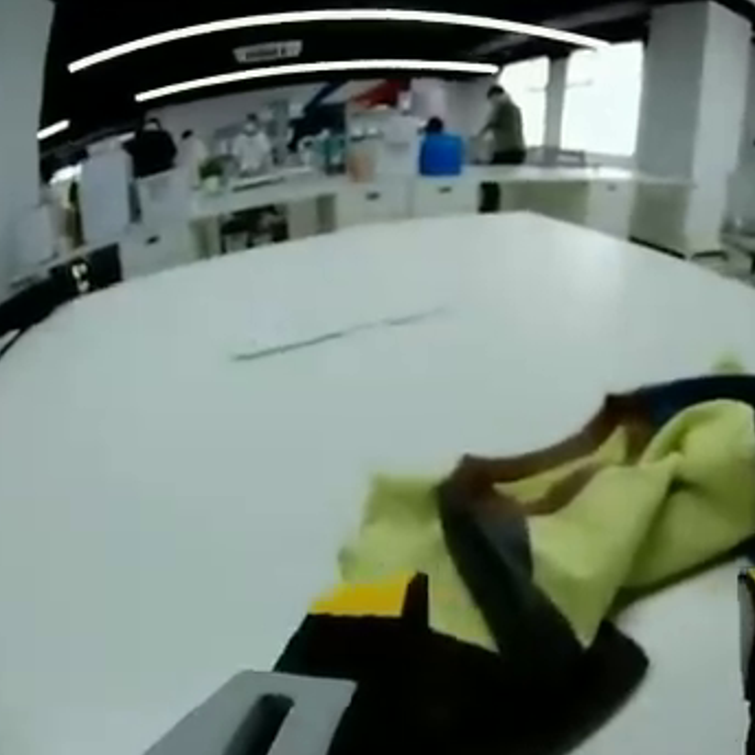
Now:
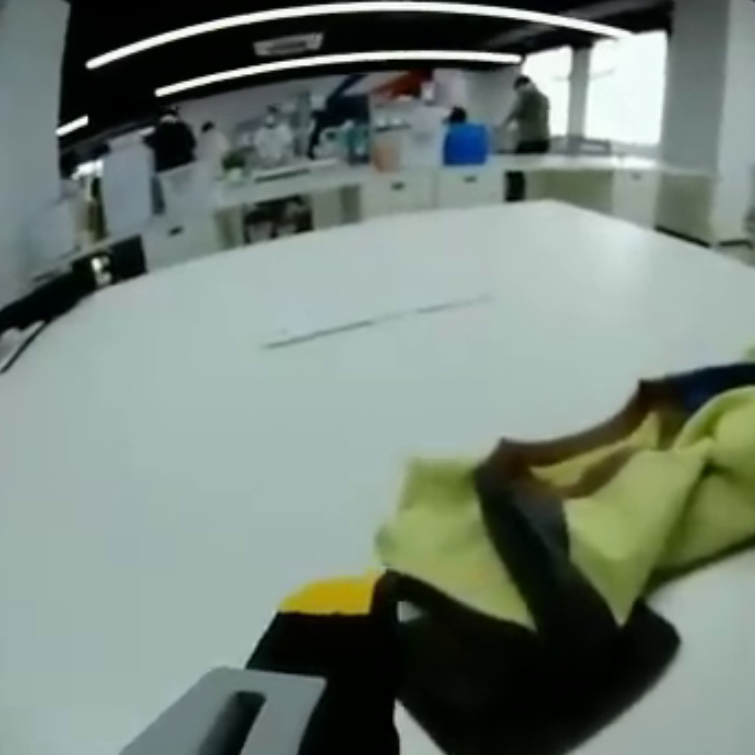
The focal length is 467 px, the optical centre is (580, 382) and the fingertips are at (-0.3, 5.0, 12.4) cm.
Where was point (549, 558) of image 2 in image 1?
[512, 578]
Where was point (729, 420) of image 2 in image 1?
[697, 434]
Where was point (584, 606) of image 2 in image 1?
[548, 628]
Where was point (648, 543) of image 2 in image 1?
[614, 561]
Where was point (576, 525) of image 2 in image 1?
[539, 544]
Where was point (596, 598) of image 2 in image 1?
[560, 620]
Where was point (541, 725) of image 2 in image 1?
[507, 748]
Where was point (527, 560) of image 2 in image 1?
[489, 581]
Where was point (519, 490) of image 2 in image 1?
[481, 509]
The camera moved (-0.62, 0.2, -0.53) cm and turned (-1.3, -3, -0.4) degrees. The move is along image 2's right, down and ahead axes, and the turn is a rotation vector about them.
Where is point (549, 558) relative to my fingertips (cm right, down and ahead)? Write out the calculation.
Match in image 1: (512, 578)
Lens distortion: too large to triangulate
Estimated depth: about 18.3 cm
Right of the camera: about -1.3 cm
Down from the camera: about 7.3 cm
Offset = (right, down, depth) - fingertips = (-1.3, 7.3, 18.3) - (-0.3, 5.0, 12.4) = (-1.0, 2.3, 5.9) cm
Between the fingers? no
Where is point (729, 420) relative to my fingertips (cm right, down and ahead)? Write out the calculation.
Match in image 1: (697, 434)
Lens distortion: small
Corrected for the turn = (697, 434) rotated by (1.3, 3, 0.4) degrees = (723, 425)
Shift in x = 723 - 729 = -6 px, too small to triangulate
Estimated depth: about 26.4 cm
Right of the camera: about 8.8 cm
Down from the camera: about 2.2 cm
Offset = (right, down, depth) - fingertips = (8.8, 2.2, 26.4) - (-0.3, 5.0, 12.4) = (9.1, -2.8, 14.0) cm
Between the fingers? no
